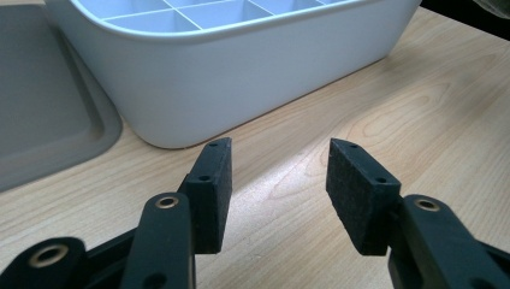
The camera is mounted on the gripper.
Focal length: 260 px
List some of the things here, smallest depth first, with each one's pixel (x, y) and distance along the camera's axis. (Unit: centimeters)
1. light blue plastic organizer: [182, 74], 12.0 cm
2. gray tray: [54, 116], 16.8 cm

